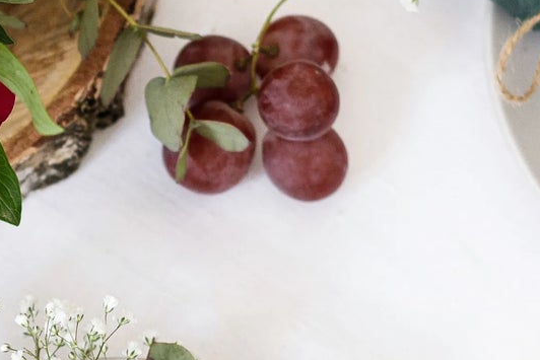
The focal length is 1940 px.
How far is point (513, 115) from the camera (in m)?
0.651
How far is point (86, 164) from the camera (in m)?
0.666
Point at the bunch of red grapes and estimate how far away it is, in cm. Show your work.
Pixel: (281, 111)
Edges: (226, 190), (311, 18)
Size in the image = √((311 - 226)² + (190 - 18)²) = 192 px
Real size ≈ 6.3 cm
Depth = focal length · real size / size in the image = 1940 · 6.3 / 192 = 63.7 cm
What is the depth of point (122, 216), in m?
0.665
